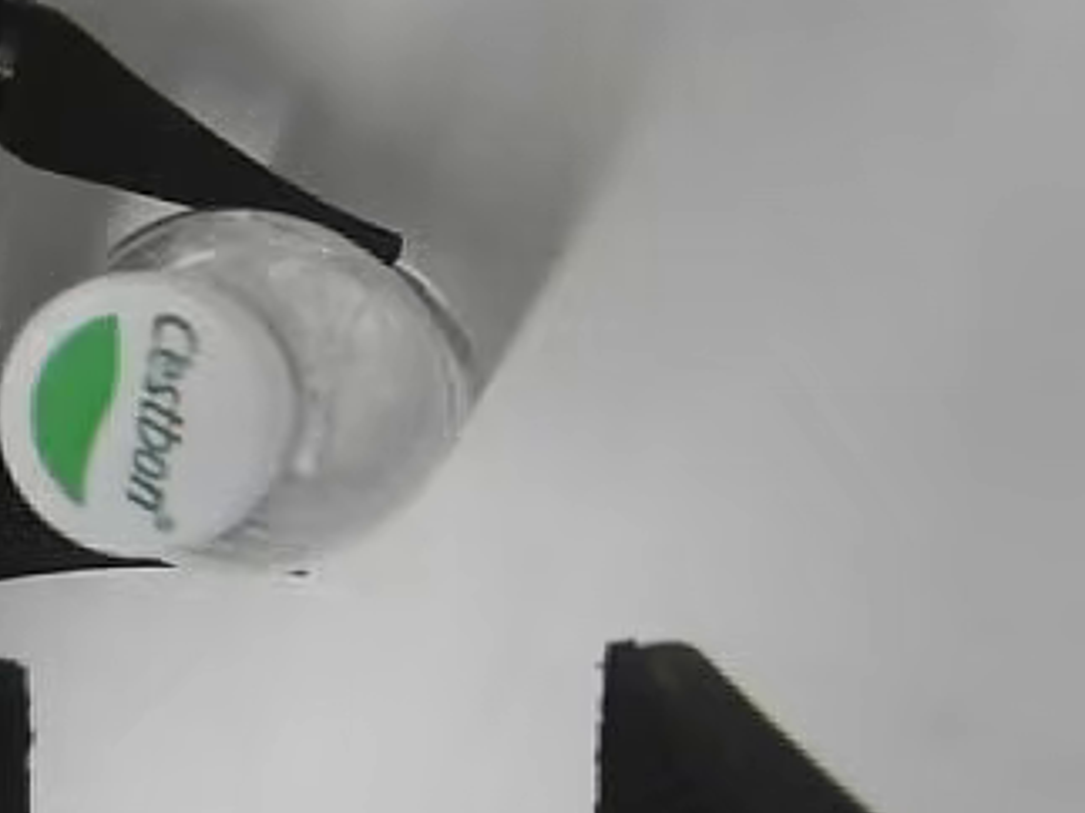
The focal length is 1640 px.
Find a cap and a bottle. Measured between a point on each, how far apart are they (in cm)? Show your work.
Cap: at (146, 404), depth: about 18.1 cm
Bottle: at (236, 398), depth: about 18.3 cm
Offset in the image plane: about 1.0 cm
Depth offset = 18.3 - 18.1 = 0.2 cm
Total distance = sqrt(offset in the image plane^2 + depth offset^2) = sqrt(1.0^2 + 0.2^2) = 1.0 cm
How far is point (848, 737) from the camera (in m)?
0.344
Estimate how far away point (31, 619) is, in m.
0.369
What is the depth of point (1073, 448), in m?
0.333
